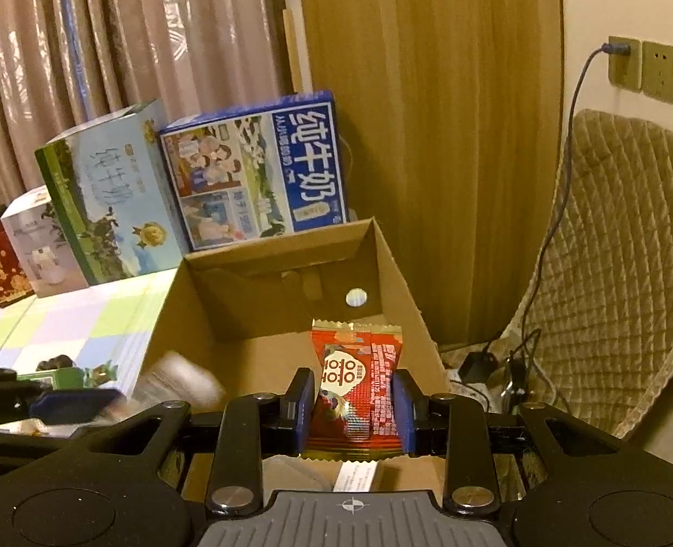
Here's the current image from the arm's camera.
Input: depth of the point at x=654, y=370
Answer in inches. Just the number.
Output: 17.6
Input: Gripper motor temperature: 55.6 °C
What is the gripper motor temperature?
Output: The gripper motor temperature is 55.6 °C.
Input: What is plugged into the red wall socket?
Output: The socket is beige; a dark cable is plugged in.
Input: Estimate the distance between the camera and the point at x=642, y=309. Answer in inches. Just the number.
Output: 19.1
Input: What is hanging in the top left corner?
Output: A shiny curtain.
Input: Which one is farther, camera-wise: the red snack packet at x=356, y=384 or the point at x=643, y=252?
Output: point at x=643, y=252
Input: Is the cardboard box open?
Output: Yes, it's open.
